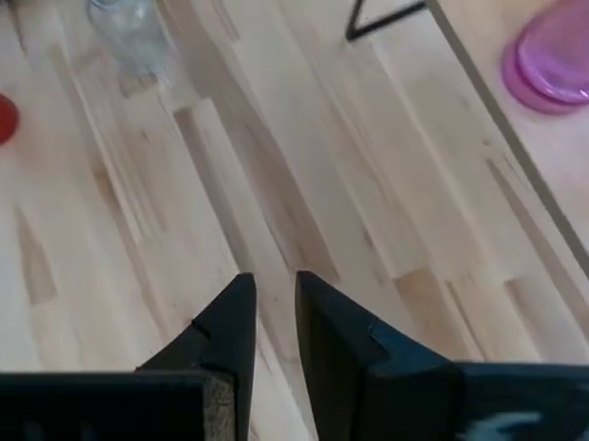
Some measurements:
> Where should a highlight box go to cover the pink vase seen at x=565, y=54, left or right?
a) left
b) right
b) right
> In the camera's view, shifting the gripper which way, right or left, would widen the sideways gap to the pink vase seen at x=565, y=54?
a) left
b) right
a) left
